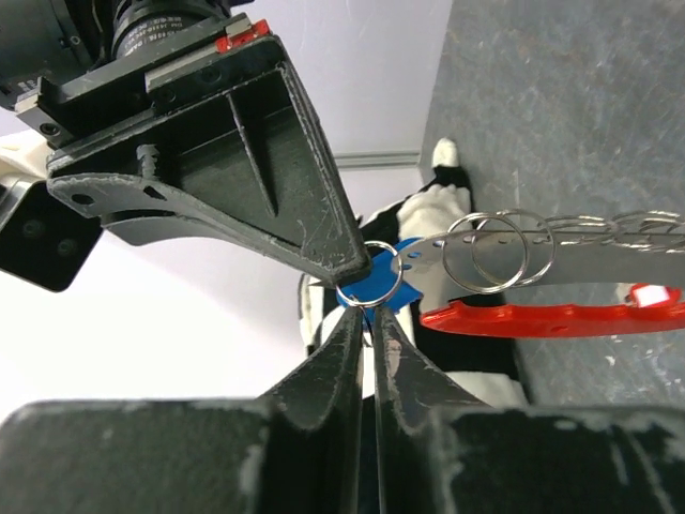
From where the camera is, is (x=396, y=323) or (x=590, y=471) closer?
(x=590, y=471)

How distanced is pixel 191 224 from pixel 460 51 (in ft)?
2.114

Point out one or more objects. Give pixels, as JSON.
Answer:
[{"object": "long silver key", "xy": [663, 255]}, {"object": "red tag", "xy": [562, 318]}, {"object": "small silver keyring", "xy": [368, 276]}]

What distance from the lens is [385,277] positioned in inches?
5.70

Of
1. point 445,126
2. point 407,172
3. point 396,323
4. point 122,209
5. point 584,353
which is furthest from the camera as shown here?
point 407,172

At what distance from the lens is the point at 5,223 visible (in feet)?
0.644

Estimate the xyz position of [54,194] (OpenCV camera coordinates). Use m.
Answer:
(-0.105, -0.023, 0.176)

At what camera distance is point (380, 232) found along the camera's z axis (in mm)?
681

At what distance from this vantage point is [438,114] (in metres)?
0.840

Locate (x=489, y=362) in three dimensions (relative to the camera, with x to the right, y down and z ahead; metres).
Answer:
(0.179, 0.128, 0.549)

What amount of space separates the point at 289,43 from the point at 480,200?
0.427 m

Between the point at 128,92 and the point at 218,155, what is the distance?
4.0 cm

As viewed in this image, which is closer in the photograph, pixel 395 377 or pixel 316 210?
pixel 395 377

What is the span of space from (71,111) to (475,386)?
1.563 ft

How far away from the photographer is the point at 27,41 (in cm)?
21.4

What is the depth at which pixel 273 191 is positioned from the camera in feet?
0.536

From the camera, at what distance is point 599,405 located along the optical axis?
0.417 m

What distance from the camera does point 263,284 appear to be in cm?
87.6
